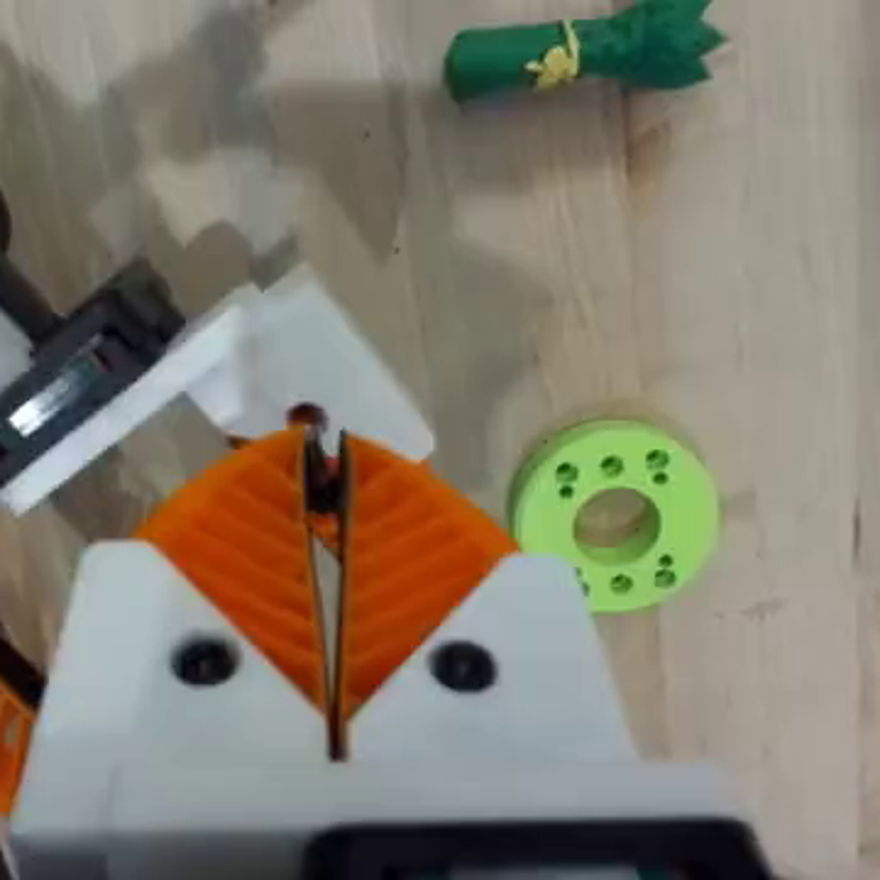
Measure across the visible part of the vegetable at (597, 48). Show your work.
Actual span ≈ 10.1 cm
Edge pixels: (447, 57), (725, 41)
Apparent span = √((725 − 447)² + (57 − 41)²) = 278 px
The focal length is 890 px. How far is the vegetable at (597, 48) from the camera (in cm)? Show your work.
Distance from the camera = focal length × actual span ÷ apparent span = 890 × 10.1 ÷ 278 = 32.3 cm
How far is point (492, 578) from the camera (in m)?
0.157
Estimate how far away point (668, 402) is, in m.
0.392
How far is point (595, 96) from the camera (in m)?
0.353
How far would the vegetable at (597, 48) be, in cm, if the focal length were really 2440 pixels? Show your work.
Distance from the camera = focal length × actual span ÷ apparent span = 2440 × 10.1 ÷ 278 = 88.6 cm
